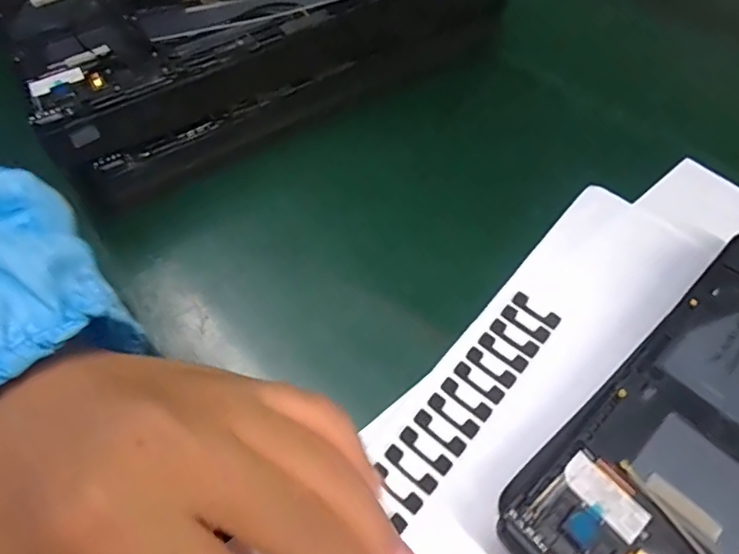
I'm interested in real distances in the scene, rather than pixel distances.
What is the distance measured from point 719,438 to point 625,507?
39 mm

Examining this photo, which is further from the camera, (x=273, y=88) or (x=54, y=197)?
(x=273, y=88)

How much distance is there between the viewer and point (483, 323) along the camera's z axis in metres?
0.218

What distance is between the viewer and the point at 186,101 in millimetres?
239

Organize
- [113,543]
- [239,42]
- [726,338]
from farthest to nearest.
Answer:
[239,42]
[726,338]
[113,543]

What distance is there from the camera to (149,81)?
0.748 feet

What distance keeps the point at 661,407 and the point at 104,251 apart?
245 millimetres

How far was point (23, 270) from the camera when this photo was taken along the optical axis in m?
0.161

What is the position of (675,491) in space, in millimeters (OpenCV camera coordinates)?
(86, 60, 162)

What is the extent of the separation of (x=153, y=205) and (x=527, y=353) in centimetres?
18.5

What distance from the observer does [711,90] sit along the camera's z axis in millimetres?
822

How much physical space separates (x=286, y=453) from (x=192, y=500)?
25 mm

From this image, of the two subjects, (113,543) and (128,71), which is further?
(128,71)

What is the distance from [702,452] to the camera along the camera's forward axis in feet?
0.556

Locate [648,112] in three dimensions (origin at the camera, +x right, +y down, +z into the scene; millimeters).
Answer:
(436, -260, 853)

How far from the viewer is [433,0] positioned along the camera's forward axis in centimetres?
26.9

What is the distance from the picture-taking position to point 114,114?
224 mm

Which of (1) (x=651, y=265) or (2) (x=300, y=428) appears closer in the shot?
(2) (x=300, y=428)

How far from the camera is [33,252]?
0.167 m

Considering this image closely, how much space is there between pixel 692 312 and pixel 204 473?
0.551 ft

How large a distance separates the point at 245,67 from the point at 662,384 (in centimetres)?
21.0

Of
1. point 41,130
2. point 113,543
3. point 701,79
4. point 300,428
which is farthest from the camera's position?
point 701,79

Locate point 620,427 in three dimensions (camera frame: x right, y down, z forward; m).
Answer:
(0.076, 0.045, 0.173)
